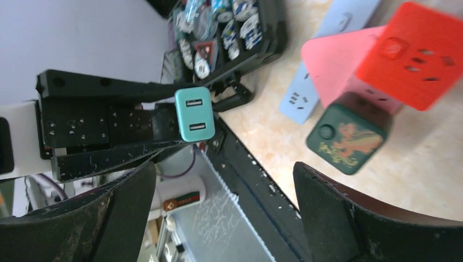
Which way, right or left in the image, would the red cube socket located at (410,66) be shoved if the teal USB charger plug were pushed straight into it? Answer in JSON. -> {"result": "right"}
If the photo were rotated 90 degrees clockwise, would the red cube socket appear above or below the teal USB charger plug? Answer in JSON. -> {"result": "below"}
